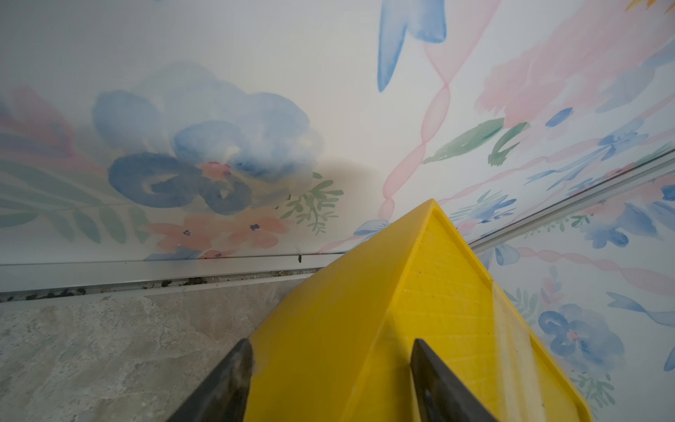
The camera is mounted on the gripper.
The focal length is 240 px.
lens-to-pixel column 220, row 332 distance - 10 inches
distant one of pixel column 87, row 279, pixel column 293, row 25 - Pixel column 87, row 279
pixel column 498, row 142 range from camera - 11 inches
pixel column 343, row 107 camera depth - 7 inches
